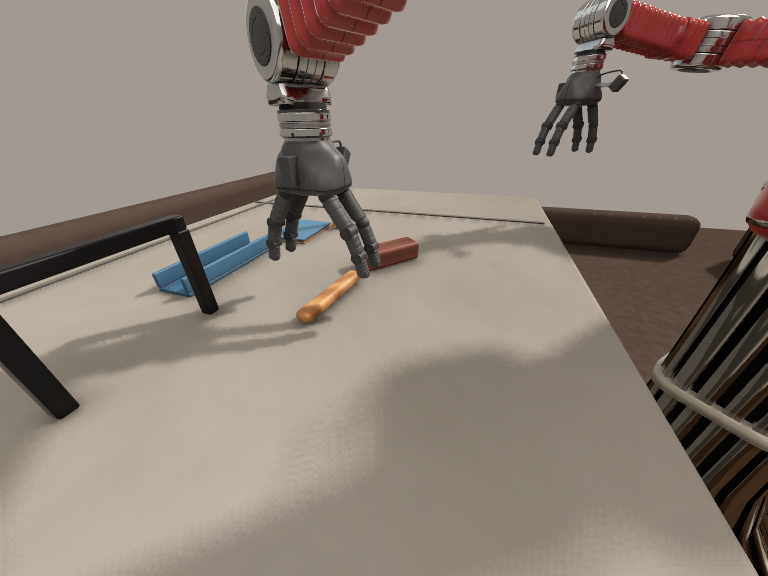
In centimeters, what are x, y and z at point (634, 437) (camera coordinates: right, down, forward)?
(22.4, 13.3, 24.9)

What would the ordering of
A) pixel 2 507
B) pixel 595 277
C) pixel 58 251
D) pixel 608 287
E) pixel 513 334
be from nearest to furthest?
pixel 2 507 < pixel 58 251 < pixel 513 334 < pixel 608 287 < pixel 595 277

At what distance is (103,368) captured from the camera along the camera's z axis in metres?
0.331

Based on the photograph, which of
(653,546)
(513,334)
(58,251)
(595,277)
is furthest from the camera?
(595,277)

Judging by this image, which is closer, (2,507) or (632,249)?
(2,507)

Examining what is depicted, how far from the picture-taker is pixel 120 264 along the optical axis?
581 millimetres

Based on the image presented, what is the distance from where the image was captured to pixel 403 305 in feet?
1.426

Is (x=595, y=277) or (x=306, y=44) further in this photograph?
(x=595, y=277)

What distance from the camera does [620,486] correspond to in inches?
8.52

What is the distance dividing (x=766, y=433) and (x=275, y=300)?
0.837m

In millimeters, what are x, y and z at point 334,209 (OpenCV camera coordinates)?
(-59, -93, 332)

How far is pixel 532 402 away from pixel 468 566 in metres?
0.154

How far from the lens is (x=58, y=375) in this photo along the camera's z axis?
0.323 meters

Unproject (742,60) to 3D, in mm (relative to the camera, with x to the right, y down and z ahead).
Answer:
(763, -484, 594)

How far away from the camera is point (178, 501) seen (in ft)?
0.698

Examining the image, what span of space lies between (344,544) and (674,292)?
8.806 ft

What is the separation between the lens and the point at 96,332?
390mm

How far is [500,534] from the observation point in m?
0.193

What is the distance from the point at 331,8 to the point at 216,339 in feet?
1.217

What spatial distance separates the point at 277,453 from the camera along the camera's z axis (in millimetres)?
242

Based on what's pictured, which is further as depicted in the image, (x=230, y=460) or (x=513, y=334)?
(x=513, y=334)

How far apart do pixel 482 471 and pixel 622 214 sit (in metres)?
3.114

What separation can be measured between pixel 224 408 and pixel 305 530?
14.4 centimetres
